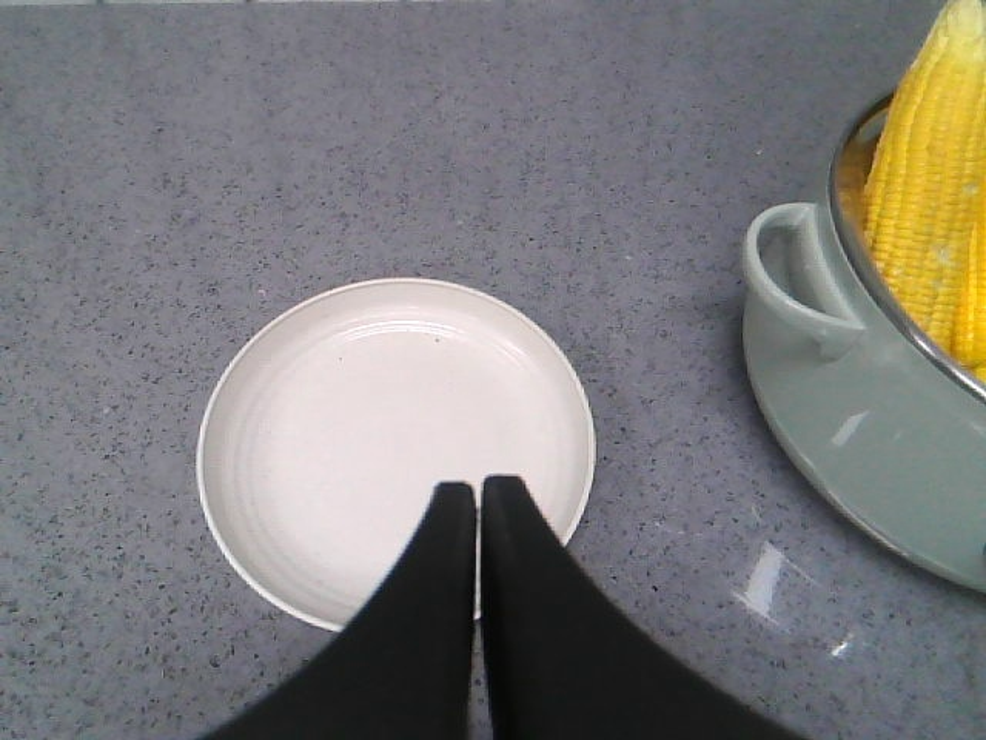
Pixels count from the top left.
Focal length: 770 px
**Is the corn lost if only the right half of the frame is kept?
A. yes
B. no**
B

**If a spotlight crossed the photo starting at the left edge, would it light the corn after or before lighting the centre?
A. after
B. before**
A

